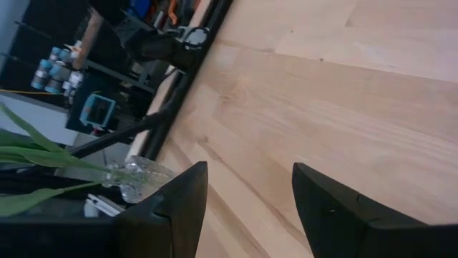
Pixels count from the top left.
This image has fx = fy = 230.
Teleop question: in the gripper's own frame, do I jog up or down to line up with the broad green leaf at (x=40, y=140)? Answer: For pointing at the broad green leaf at (x=40, y=140), the required vertical shift in the gripper's frame is down.
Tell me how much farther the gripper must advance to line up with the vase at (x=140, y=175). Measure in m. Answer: 0.254 metres or so.
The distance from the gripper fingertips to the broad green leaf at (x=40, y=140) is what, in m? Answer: The broad green leaf at (x=40, y=140) is 0.313 metres away.
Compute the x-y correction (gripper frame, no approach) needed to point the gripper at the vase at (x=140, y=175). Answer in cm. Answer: The alignment correction needed for the vase at (x=140, y=175) in the tool frame is 16.8 centimetres left and 16.2 centimetres down.
